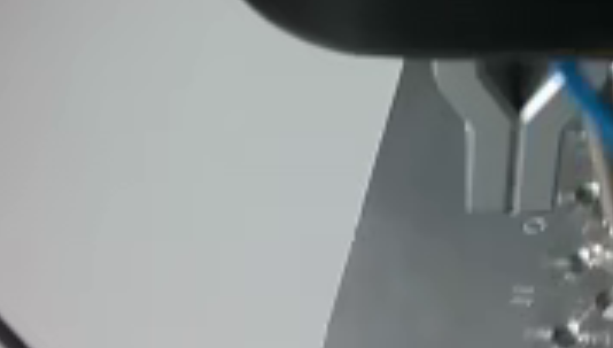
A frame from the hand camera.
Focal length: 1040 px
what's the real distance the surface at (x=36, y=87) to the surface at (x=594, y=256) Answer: Looks like 199 mm.
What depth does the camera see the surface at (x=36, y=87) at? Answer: I'd estimate 362 mm.
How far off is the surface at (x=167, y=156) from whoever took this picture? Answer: It's about 325 mm away.
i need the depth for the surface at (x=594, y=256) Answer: The camera is 255 mm from the surface at (x=594, y=256).
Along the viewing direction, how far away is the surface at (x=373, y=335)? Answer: It's about 265 mm away.
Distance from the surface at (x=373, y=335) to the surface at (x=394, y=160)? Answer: Approximately 53 mm.
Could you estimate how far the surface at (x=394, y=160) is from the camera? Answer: Maybe 292 mm.
